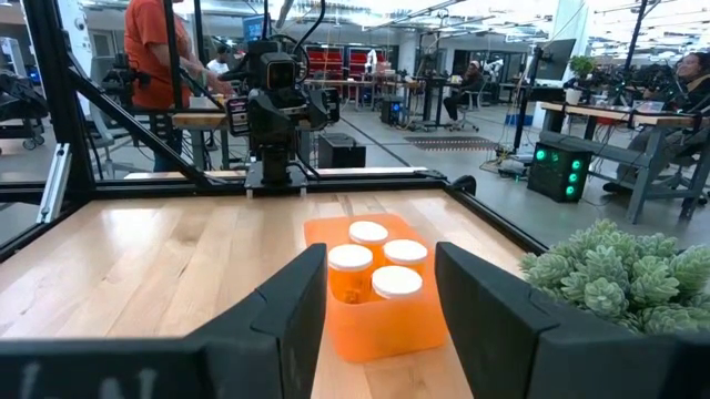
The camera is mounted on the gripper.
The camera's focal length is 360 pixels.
(1) Let me know the depth of the spot at (498, 150). Use cm.
Solution: 402 centimetres.
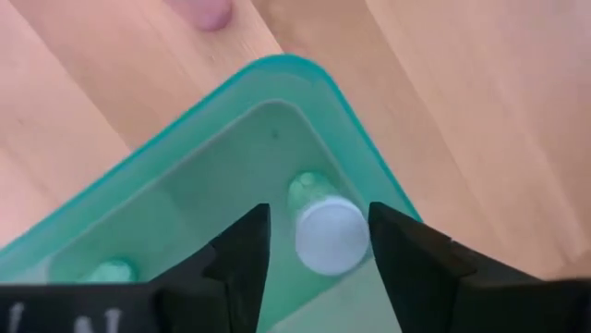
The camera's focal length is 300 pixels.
(2) Let me know the depth of the spot at (489, 320). Use cm.
Solution: 5 centimetres.
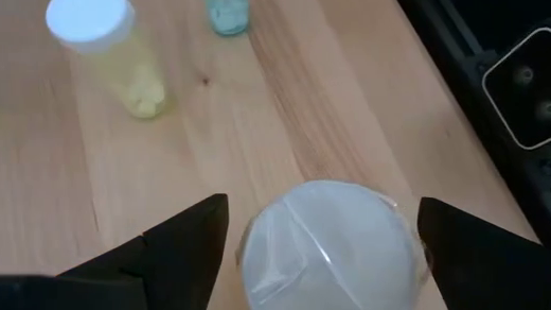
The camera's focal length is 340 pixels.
(3) Let me know the depth of the spot at (335, 65). Use cm.
Solution: 19 centimetres.
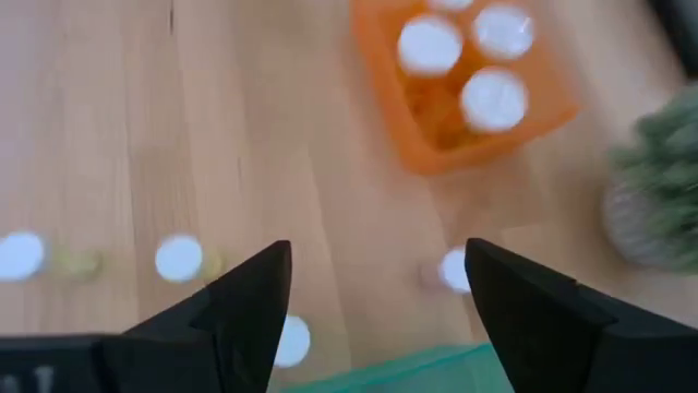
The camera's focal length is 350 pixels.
(4) Let me know the depth of the spot at (248, 356). Use cm.
Solution: 7 centimetres.
